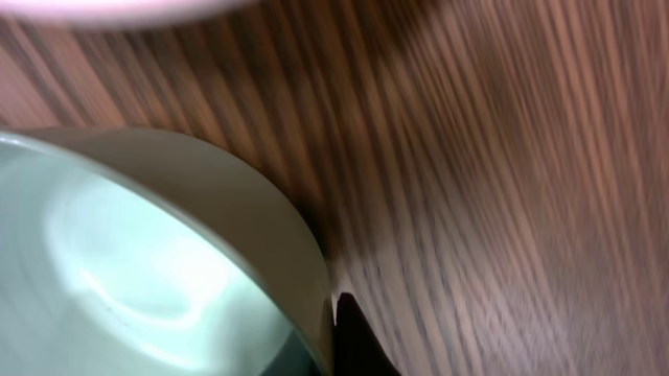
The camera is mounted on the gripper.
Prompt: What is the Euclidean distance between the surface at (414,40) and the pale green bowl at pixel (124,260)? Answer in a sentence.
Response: That's roughly 4.1 inches.

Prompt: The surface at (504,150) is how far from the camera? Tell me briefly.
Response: 3.5 inches, roughly.

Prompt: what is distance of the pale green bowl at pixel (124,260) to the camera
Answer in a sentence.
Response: The depth is 4.1 inches.

